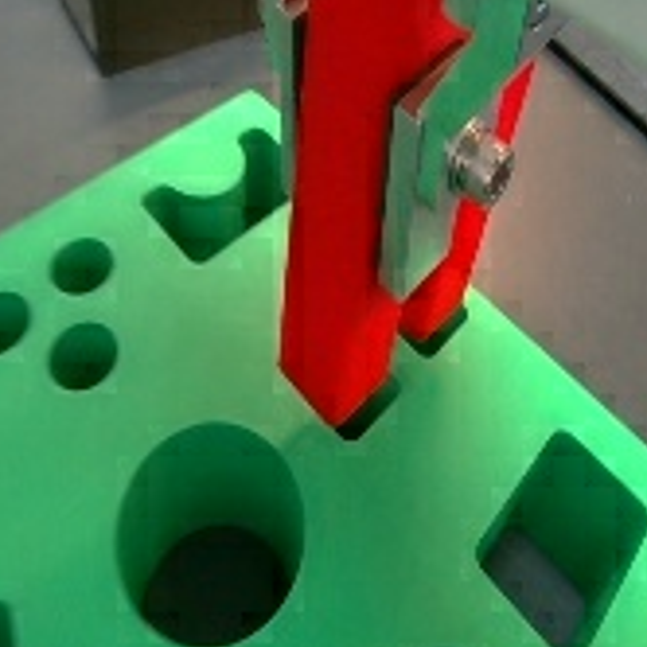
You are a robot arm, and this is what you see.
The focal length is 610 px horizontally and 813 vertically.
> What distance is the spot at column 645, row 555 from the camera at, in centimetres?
Roughly 17.9 cm.
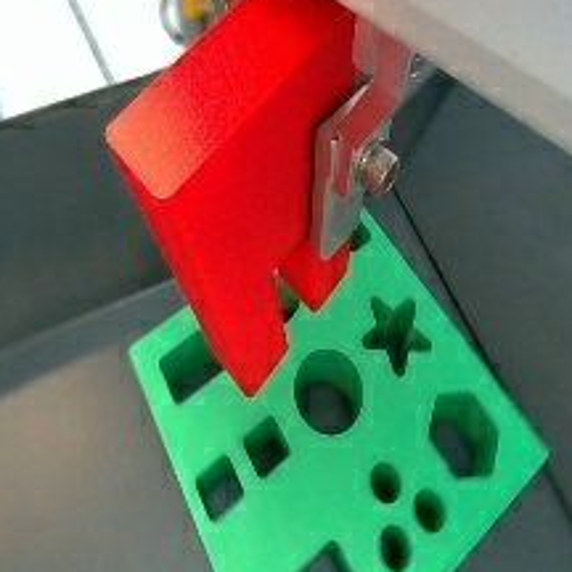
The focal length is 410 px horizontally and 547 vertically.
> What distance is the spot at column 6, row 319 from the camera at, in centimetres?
Roughly 36.4 cm.
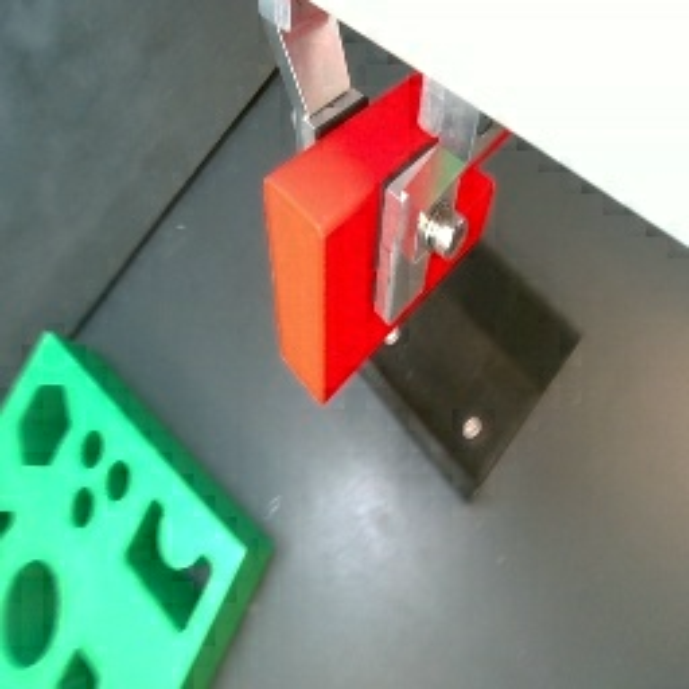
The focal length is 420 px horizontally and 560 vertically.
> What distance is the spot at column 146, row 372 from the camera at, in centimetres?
Roughly 37.4 cm.
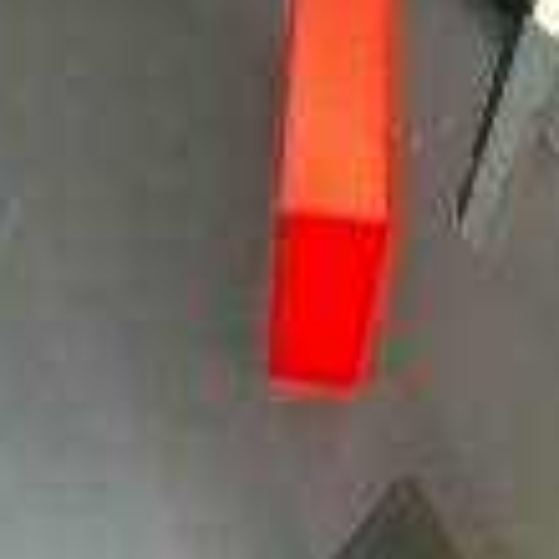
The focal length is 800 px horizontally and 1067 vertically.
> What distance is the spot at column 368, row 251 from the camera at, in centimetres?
Roughly 17.5 cm.
